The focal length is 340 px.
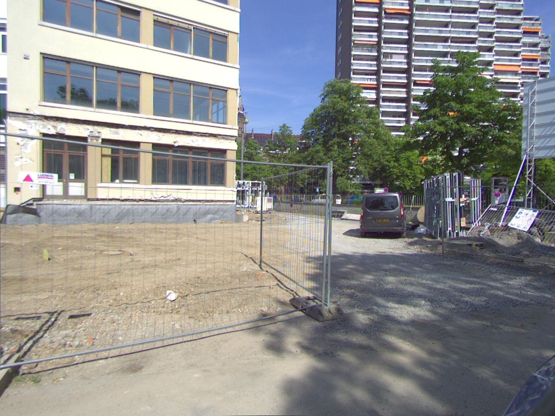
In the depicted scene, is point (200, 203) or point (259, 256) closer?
point (259, 256)

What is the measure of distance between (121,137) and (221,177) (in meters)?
6.93

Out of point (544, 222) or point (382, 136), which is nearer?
point (544, 222)

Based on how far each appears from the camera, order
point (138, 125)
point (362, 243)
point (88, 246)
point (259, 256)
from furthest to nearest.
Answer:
point (138, 125) → point (362, 243) → point (88, 246) → point (259, 256)

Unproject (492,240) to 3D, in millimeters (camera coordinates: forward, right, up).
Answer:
(11591, 7079, -1030)

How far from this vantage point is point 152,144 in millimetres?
21712

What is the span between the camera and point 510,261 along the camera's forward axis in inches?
336

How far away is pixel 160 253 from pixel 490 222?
55.9ft

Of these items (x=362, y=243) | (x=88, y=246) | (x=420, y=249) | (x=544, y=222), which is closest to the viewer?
(x=88, y=246)

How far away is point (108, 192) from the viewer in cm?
2028

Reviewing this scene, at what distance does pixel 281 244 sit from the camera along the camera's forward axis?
11425mm

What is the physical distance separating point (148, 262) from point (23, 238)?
574 cm

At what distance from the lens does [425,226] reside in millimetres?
17327

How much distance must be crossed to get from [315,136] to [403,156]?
1981 centimetres

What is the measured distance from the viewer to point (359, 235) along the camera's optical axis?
14.9 m

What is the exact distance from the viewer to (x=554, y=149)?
15.7 meters

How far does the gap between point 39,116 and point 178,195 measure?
8.64 meters

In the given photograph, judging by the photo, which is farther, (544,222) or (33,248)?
(544,222)

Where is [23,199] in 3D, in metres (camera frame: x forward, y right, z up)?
(18.13, -13.70, 0.45)

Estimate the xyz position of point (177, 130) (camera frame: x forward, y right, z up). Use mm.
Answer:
(22367, -6591, 4925)

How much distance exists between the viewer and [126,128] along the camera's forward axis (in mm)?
20781

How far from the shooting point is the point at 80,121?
63.9 feet

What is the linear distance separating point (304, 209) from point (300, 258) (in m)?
23.7
